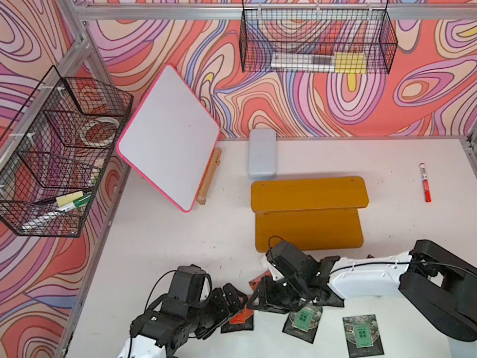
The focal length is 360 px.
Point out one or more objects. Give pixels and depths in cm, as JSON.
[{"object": "green tea bag small", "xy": [303, 324], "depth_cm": 83.6}, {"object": "green tea bag large", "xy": [362, 337], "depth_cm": 82.1}, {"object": "wooden whiteboard stand", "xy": [215, 161], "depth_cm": 109.3}, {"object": "white plastic box", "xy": [262, 141], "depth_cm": 119.5}, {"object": "yellow wooden two-tier shelf", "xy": [314, 213], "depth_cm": 102.7}]
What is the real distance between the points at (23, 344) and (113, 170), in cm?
52.9
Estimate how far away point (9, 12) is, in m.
0.714
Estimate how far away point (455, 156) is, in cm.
119.0
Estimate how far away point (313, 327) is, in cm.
83.6
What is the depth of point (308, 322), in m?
0.843
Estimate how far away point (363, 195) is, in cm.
90.5
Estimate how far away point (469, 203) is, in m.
1.076
